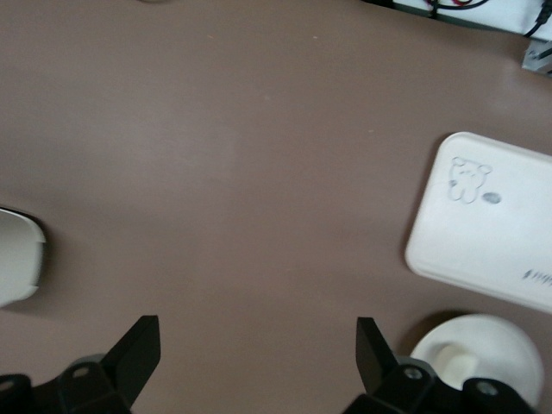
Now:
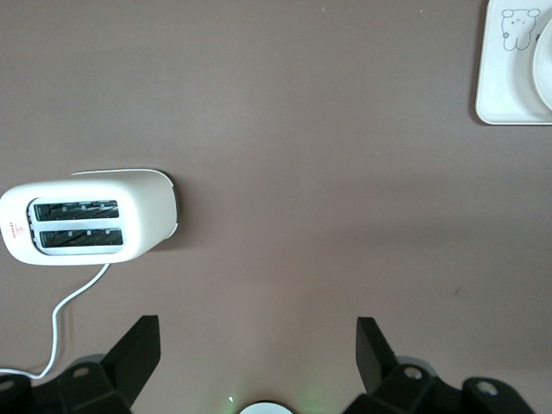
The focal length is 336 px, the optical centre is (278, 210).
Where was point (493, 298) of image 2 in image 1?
out of view
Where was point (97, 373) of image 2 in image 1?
on the gripper
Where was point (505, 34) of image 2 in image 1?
[452, 182]
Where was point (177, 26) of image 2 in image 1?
[102, 67]
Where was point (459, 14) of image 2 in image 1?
[409, 146]
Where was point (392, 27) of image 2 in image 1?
[336, 138]
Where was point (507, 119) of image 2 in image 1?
[437, 272]
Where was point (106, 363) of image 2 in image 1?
on the gripper
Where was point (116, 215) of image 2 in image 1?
out of view
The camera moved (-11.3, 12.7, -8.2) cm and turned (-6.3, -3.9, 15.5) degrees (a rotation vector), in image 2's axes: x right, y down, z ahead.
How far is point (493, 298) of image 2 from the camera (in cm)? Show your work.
In image 1: out of view, so can't triangulate
Depth ≈ 65.1 cm
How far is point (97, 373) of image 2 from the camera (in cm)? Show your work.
In image 1: it moves with the camera, so can't triangulate
Depth ≈ 10.9 cm
